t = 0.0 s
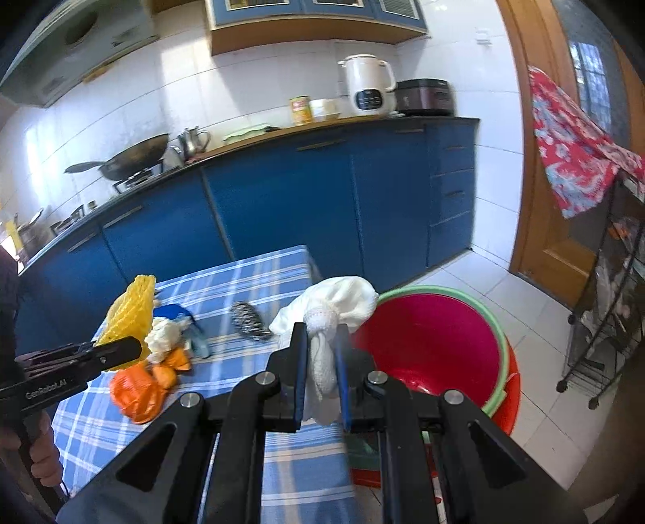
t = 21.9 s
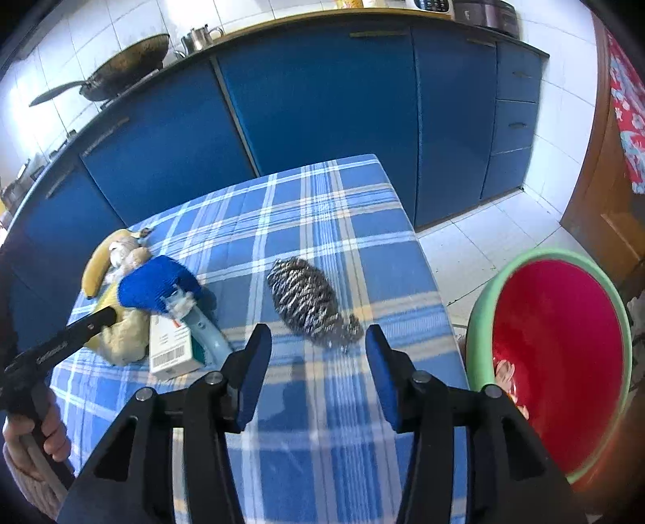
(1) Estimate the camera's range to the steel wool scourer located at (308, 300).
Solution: 156 millimeters
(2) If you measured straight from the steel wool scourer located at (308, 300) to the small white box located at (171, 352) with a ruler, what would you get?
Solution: 123 millimeters
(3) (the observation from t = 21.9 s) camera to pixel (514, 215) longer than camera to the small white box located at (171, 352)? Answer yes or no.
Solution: yes
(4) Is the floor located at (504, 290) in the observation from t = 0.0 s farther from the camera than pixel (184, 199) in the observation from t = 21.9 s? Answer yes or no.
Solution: yes
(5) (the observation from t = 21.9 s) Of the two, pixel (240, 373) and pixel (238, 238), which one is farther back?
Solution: pixel (238, 238)
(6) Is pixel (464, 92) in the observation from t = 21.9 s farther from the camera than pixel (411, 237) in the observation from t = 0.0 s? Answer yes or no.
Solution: no
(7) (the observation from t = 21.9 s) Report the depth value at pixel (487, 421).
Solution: 53 millimeters
